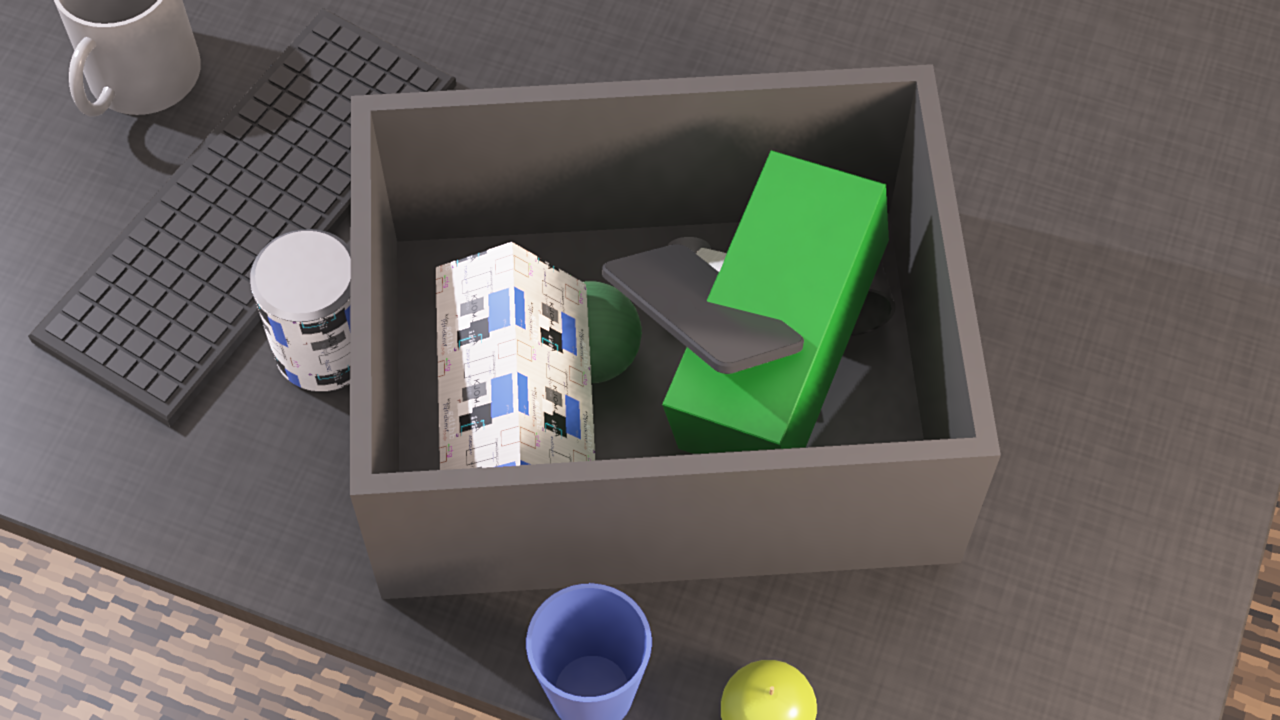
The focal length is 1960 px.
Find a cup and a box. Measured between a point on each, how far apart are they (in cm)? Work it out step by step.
Cup: at (589, 651), depth ≈ 131.8 cm
Box: at (512, 362), depth ≈ 127.0 cm
Offset across the image ≈ 20.0 cm
Depth offset = 131.8 - 127.0 = 4.8 cm
Distance = √(offset across the image² + depth offset²) = √(20.0² + 4.8²) = 20.6 cm
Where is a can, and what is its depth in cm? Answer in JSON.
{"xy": [306, 306], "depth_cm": 133.1}
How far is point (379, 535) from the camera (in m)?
1.25
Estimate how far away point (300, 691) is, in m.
2.23
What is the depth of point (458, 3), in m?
1.59
